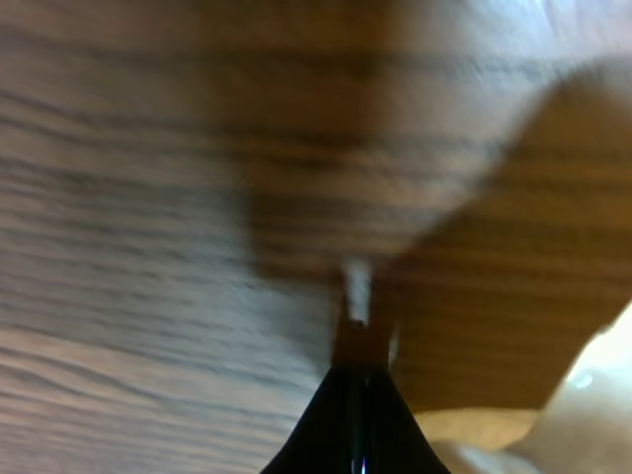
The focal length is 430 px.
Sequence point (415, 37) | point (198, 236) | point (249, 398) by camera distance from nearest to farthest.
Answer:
1. point (415, 37)
2. point (198, 236)
3. point (249, 398)

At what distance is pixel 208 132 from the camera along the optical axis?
0.234 feet

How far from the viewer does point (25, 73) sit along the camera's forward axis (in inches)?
2.76

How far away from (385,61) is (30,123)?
5.8 centimetres

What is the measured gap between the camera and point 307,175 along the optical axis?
73 millimetres

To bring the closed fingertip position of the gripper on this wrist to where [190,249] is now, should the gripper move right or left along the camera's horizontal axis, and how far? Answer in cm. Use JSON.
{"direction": "left", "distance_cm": 3.2}

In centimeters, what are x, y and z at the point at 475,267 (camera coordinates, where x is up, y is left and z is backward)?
(-0.6, -3.0, -7.8)

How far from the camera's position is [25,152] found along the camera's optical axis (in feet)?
0.252

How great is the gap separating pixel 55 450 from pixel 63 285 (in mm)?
58

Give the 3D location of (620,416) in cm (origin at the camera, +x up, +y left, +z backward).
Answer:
(-4.3, -7.3, -9.4)

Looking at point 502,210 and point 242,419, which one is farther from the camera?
point 242,419

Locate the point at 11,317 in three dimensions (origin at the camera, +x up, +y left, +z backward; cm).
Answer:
(-1.7, 6.4, -9.6)

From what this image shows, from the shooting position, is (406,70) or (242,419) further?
(242,419)

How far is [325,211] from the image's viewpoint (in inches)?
2.99

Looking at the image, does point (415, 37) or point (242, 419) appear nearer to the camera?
point (415, 37)

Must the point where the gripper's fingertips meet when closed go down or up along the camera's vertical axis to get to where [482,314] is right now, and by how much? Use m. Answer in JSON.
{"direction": "up", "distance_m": 0.018}

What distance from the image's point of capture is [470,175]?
0.070 m

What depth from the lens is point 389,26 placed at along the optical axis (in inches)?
2.38

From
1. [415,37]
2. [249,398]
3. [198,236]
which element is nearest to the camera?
[415,37]

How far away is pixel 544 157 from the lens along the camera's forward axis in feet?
0.218

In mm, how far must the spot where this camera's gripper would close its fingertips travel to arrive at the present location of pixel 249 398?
25

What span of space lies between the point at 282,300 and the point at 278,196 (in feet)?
0.075

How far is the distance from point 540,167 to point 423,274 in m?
0.028

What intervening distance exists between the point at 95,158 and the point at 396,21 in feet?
0.177

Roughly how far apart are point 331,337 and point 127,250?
0.043m

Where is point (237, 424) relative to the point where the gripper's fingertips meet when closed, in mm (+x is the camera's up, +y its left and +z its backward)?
(-12, 28, -12)

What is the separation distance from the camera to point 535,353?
0.087m
